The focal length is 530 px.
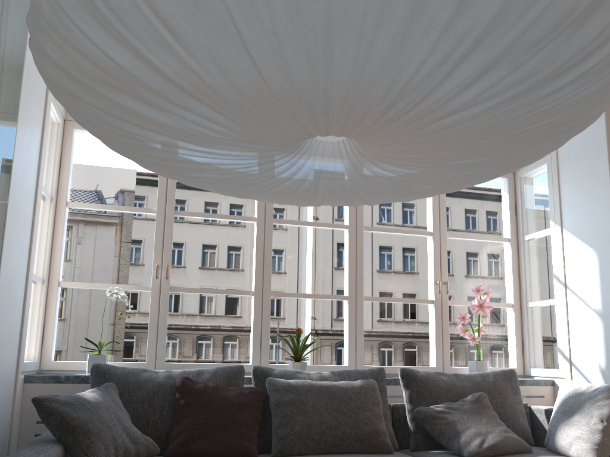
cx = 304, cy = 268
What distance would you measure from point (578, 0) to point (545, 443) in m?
2.73

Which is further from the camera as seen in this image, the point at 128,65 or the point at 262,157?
the point at 262,157

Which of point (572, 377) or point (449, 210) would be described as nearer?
point (572, 377)

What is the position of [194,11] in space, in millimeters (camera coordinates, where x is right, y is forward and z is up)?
(-185, 883, 431)

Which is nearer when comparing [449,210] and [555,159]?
[555,159]

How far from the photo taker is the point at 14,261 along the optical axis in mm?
2632

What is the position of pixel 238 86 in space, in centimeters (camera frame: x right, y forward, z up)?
(-13, 103, 36)

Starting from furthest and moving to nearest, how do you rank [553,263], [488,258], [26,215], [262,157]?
[488,258], [553,263], [26,215], [262,157]

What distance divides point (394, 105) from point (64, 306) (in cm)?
6165

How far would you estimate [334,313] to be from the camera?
178 feet

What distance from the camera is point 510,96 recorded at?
1073 millimetres

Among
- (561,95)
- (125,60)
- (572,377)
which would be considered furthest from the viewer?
(572,377)

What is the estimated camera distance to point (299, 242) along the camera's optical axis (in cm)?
5833

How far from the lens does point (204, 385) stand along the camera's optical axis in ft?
9.14

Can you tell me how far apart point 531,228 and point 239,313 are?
1393 inches

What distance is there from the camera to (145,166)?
5.32ft

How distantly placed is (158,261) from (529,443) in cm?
262

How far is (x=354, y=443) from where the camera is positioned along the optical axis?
276 cm

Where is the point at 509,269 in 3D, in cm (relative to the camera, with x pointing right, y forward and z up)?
(670, 1726, -6)

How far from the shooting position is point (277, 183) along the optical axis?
1578 mm

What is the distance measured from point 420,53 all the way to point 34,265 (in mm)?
29050

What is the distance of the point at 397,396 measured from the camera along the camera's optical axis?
3.81 m

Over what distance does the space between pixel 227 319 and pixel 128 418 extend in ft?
184
